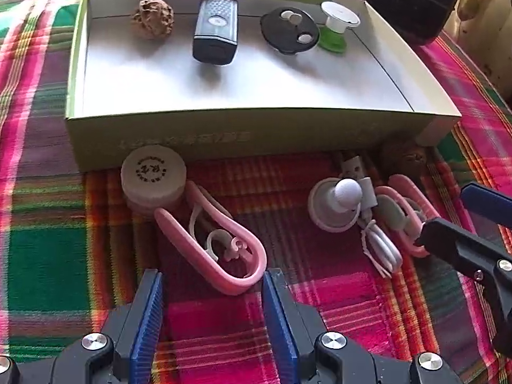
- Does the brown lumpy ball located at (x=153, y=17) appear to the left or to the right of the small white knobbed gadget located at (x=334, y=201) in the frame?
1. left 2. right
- 1
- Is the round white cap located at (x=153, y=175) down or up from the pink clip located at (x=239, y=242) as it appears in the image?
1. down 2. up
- 2
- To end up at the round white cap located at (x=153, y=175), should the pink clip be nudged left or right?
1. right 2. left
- 2
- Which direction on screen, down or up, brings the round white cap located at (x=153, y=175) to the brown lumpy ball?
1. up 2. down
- 1
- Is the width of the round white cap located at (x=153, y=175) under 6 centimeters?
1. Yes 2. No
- 1
